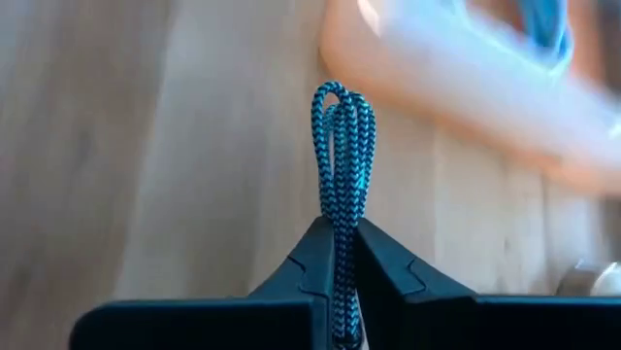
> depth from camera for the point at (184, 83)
12.4 centimetres
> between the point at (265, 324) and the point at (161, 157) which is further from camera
the point at (161, 157)
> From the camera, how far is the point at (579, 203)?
22.3 centimetres
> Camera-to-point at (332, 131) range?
11.2 centimetres
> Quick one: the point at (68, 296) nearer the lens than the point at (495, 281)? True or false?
true
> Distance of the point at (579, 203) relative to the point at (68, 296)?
29.6 centimetres
